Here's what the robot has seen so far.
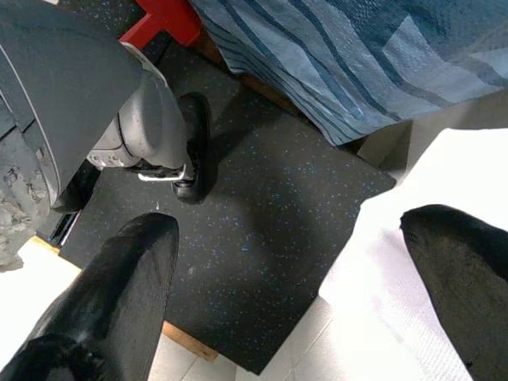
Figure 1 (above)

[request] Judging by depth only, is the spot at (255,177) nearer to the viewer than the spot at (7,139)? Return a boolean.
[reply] False
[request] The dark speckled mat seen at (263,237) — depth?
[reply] About 65.7cm.
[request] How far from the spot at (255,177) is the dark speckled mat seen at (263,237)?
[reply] About 11.5cm.
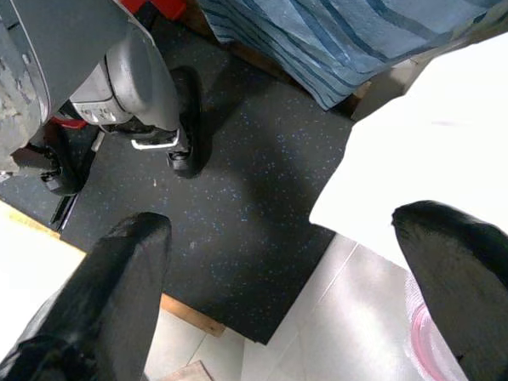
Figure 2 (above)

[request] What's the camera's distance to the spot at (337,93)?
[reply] About 48.7cm.
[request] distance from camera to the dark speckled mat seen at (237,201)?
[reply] About 66.3cm.
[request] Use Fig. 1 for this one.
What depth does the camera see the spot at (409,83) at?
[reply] About 26.5cm.
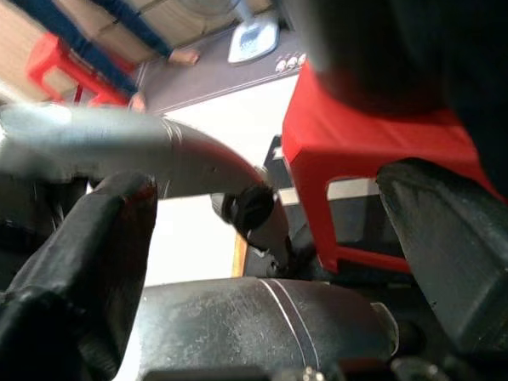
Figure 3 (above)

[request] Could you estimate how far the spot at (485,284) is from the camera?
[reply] About 6.1cm.
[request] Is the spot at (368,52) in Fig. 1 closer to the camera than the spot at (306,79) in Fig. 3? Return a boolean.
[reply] True
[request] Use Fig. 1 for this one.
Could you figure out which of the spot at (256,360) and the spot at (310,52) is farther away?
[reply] The spot at (256,360).
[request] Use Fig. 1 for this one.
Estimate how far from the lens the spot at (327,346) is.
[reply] About 53.5cm.
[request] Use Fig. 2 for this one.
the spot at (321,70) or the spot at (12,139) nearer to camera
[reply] The spot at (12,139).
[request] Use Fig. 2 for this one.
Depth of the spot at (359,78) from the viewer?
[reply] About 40.6cm.
